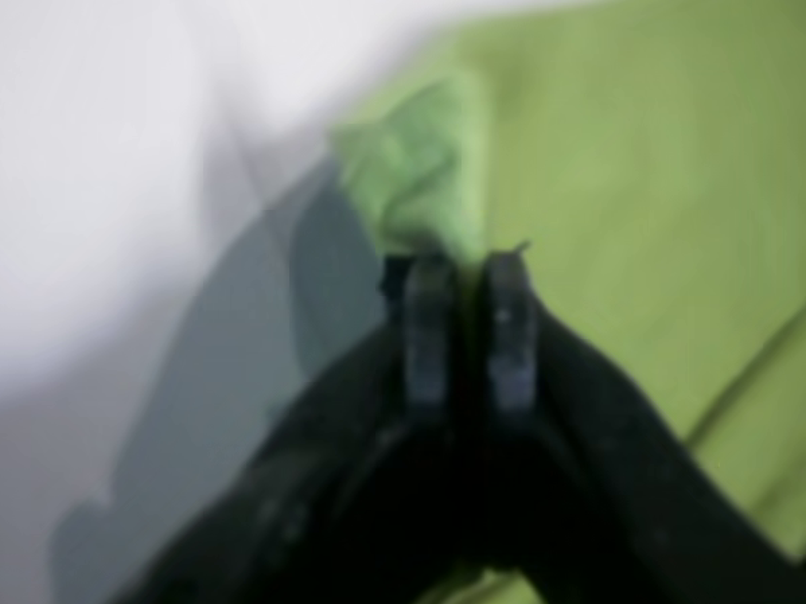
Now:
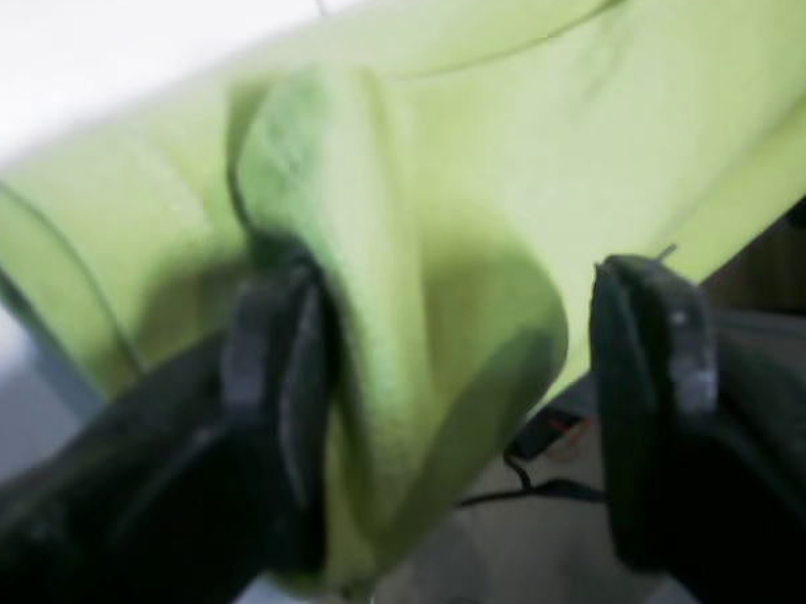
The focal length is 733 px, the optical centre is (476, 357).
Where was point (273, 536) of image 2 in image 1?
on the gripper
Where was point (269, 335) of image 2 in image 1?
on the gripper
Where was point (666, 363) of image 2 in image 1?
on the gripper
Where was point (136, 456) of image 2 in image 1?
on the gripper
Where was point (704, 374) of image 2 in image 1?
on the gripper
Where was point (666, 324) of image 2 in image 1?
on the gripper
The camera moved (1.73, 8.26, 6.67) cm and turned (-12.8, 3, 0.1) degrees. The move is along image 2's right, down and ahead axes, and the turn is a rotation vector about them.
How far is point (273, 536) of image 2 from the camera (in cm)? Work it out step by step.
Match in image 1: it moves with the camera, so can't triangulate
Depth ≈ 8.9 cm
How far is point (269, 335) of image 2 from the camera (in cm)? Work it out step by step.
Match in image 1: it moves with the camera, so can't triangulate
Depth ≈ 8.4 cm
